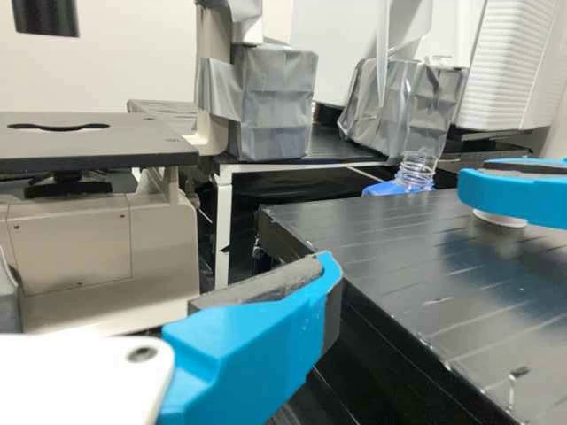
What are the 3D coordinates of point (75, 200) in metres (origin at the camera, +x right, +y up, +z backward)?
(-0.187, 0.011, -0.352)

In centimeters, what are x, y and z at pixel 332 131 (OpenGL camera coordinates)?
(8.1, 13.6, -64.3)

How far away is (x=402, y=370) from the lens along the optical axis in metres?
0.169

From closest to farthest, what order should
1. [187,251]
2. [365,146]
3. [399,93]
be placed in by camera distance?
[187,251] → [399,93] → [365,146]

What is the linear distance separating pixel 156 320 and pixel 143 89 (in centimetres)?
78.5

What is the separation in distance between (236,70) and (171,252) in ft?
0.614

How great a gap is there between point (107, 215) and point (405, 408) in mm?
284

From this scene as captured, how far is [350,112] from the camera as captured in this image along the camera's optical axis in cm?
55.3

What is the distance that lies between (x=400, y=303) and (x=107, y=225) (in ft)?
0.883

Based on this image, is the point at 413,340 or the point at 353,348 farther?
the point at 353,348

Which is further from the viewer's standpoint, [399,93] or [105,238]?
[399,93]

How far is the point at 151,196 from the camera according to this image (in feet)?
1.230

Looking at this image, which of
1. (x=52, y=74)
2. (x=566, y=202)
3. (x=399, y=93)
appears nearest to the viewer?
(x=566, y=202)

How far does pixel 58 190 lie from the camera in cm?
35.5

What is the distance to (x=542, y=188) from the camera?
0.242m

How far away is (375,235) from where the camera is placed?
0.256 meters

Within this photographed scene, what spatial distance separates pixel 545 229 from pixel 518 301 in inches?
5.30

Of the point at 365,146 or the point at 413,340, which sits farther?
the point at 365,146

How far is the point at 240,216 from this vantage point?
2.165 ft

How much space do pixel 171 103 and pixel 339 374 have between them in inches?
29.01

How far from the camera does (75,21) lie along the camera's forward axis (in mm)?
316

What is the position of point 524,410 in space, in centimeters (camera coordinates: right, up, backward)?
(8.0, -6.6, -13.0)

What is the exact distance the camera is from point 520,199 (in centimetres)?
25.2
